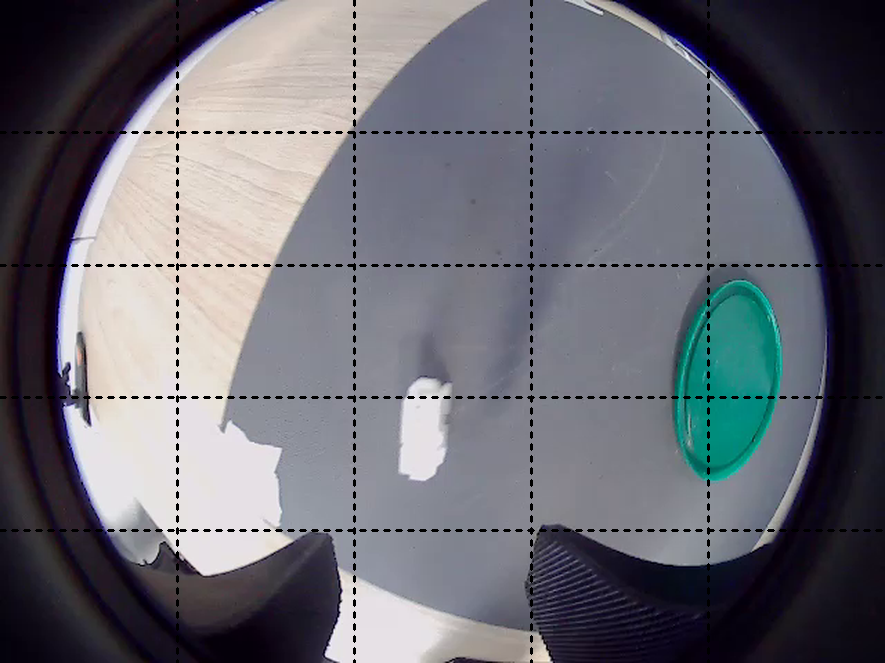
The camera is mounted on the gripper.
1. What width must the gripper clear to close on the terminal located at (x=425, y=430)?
0.6 inches.
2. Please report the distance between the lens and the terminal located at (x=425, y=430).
4.9 inches.
